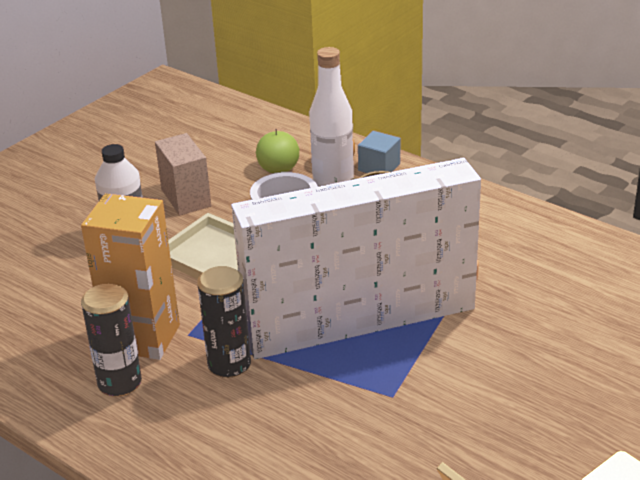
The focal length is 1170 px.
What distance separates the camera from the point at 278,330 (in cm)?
141.0

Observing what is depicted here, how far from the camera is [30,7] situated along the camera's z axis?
71.21 inches

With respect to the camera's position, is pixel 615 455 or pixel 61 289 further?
pixel 61 289

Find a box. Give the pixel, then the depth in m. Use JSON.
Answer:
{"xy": [135, 265], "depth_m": 1.352}

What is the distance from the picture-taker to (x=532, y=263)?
1.564m

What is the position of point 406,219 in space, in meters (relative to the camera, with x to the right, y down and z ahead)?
(0.102, -0.024, 1.375)

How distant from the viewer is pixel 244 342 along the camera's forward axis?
54.33 inches

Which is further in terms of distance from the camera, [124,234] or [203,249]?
[203,249]

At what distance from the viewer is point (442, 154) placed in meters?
3.605

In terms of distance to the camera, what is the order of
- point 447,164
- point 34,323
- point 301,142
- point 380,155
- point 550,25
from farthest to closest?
point 550,25
point 301,142
point 380,155
point 34,323
point 447,164

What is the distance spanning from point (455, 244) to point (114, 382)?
0.439 meters

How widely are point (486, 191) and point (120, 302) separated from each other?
0.631m

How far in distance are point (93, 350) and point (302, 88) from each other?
150.5 centimetres

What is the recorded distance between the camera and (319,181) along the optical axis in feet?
5.513

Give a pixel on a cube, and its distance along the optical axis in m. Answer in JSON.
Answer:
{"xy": [379, 153], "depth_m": 1.729}

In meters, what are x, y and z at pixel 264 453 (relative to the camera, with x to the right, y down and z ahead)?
(-0.062, 0.237, 1.297)

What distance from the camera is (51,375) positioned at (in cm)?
141.7

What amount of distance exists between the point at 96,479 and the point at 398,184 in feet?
1.571

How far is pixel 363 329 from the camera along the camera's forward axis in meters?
1.451
